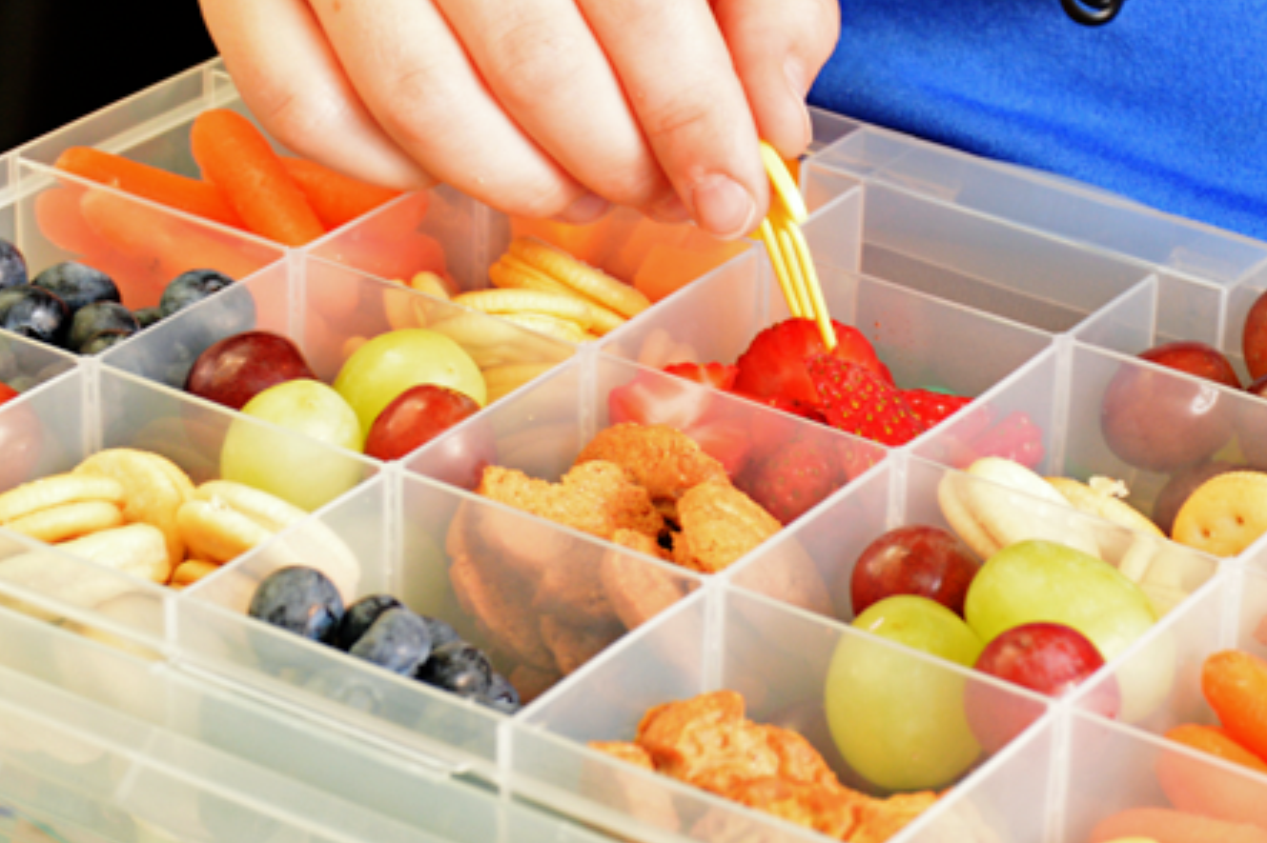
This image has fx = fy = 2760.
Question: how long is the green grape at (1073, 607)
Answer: ~0.032 m

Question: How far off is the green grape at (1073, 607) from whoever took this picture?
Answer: ~0.411 m

